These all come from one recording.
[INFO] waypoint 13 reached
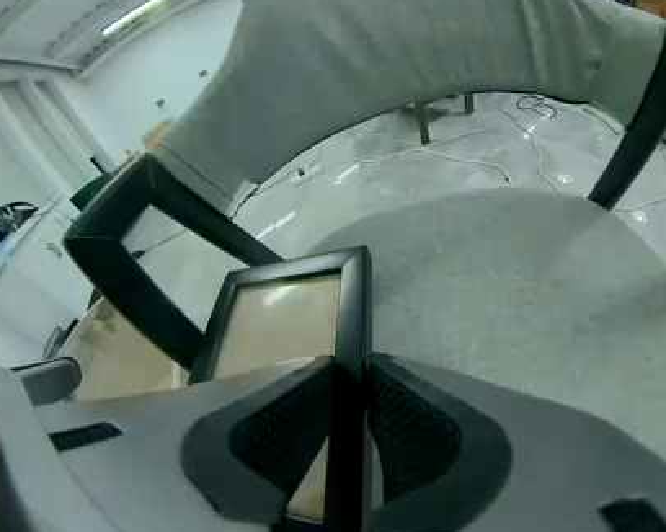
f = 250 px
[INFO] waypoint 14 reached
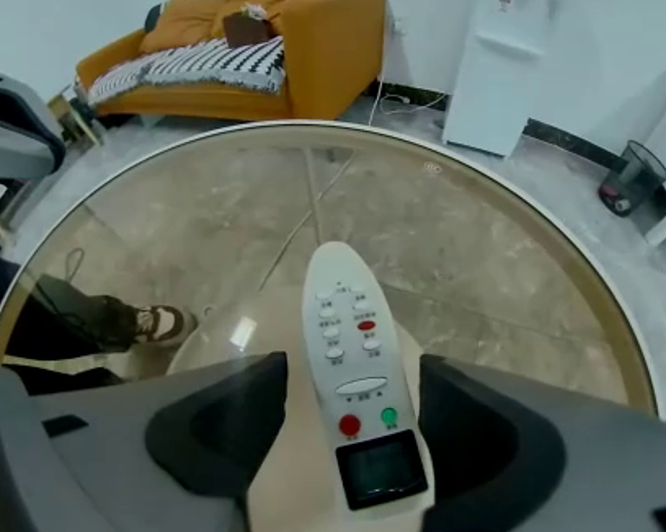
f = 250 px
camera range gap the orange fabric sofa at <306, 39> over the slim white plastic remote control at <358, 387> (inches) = 14.6
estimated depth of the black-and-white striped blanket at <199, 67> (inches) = 24.9
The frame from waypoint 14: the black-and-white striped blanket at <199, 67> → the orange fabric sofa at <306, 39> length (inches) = 17.1
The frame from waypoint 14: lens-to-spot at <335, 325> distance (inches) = 4.2
